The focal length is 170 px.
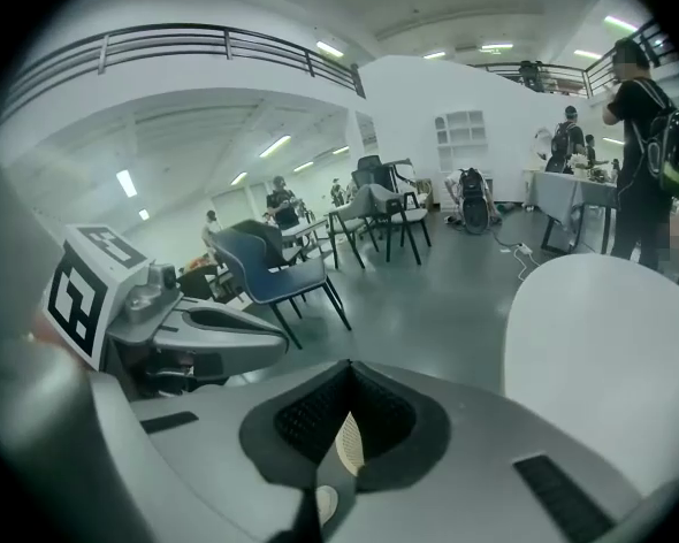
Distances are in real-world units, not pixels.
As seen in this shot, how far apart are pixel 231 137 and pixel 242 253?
140.91 inches

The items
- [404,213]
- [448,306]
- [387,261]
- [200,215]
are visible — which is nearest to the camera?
[448,306]

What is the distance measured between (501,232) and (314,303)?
2.447 meters

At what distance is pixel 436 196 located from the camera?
3.379 m

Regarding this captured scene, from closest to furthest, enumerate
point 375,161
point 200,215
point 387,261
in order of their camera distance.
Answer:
point 387,261 → point 375,161 → point 200,215

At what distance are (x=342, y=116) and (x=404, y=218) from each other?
10.322ft

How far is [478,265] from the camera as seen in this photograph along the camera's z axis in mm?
1318

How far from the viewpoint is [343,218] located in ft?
5.357

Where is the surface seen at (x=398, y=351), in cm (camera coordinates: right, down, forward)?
(33.0, 45.1, 88.9)

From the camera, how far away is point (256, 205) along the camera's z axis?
5.412 metres

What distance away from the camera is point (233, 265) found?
79.6 cm

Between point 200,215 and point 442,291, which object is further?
point 200,215

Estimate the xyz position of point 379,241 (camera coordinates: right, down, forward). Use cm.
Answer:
(58.3, -45.2, 249.6)

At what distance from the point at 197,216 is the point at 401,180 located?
602.3 cm

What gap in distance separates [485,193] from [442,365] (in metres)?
2.358

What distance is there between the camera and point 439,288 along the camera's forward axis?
123.9 centimetres

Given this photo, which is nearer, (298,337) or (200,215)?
(298,337)

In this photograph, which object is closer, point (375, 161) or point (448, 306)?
point (448, 306)

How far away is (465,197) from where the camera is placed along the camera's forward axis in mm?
1897

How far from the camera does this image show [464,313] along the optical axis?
0.947 metres

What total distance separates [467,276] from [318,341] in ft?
4.253

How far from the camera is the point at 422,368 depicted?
2.463ft

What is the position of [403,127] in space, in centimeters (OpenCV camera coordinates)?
(133.8, -315.5, 300.2)
